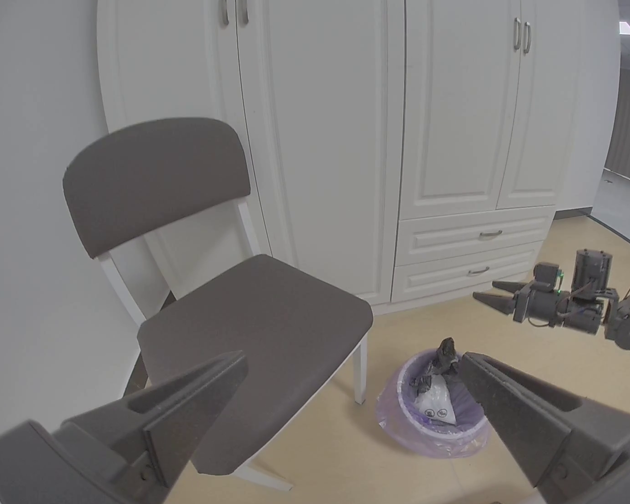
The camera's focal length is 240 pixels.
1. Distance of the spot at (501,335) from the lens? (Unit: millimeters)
739mm.
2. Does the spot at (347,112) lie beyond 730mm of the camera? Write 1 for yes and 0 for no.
0
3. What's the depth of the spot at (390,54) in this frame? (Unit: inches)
17.4in.
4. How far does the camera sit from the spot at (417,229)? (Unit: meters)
0.722m.
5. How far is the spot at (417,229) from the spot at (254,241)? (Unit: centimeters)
50.5cm.
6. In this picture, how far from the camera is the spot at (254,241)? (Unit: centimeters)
64.3cm.
